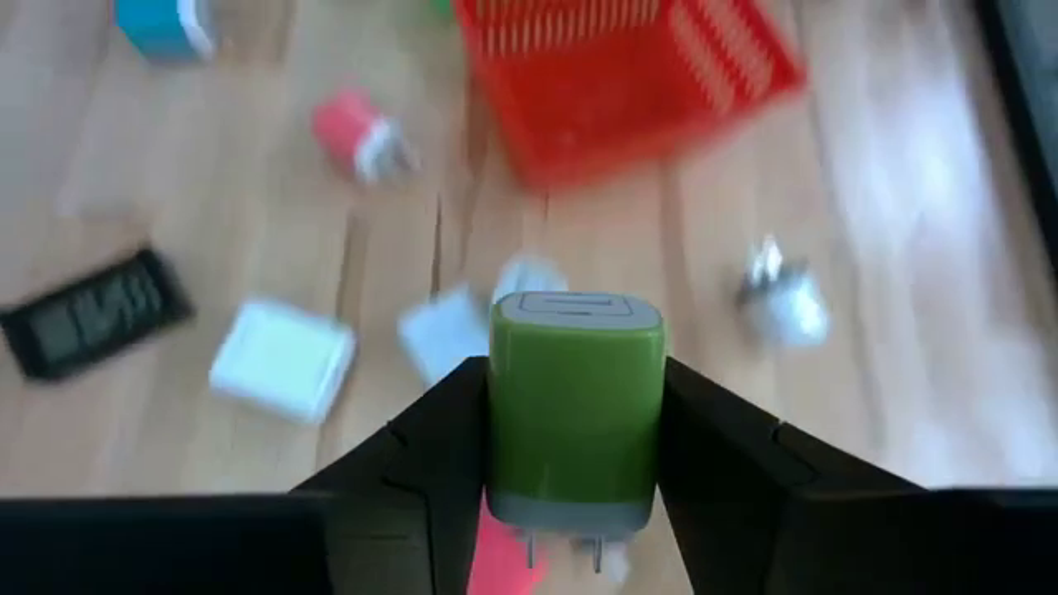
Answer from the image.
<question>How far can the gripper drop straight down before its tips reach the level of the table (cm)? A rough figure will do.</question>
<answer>15 cm</answer>
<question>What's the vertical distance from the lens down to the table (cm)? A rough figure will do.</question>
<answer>26 cm</answer>
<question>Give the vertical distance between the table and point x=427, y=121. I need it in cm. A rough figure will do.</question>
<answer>0 cm</answer>
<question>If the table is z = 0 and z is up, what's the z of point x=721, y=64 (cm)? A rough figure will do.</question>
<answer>3 cm</answer>
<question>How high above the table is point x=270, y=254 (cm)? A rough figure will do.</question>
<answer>0 cm</answer>
